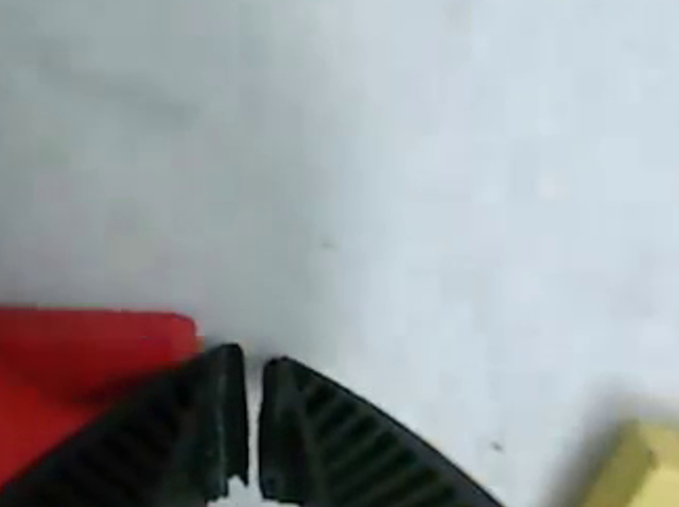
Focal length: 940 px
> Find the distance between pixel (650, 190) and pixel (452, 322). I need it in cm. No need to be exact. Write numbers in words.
Three centimetres.
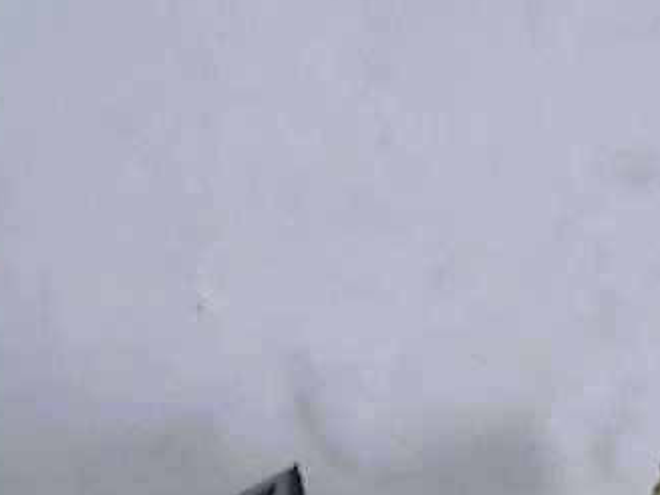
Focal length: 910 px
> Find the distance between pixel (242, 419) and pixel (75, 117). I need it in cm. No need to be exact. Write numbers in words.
Six centimetres.
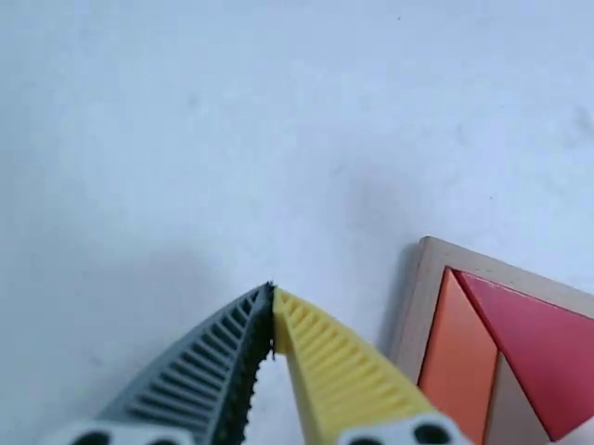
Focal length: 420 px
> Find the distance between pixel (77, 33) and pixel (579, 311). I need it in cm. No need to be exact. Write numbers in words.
Twenty-four centimetres.
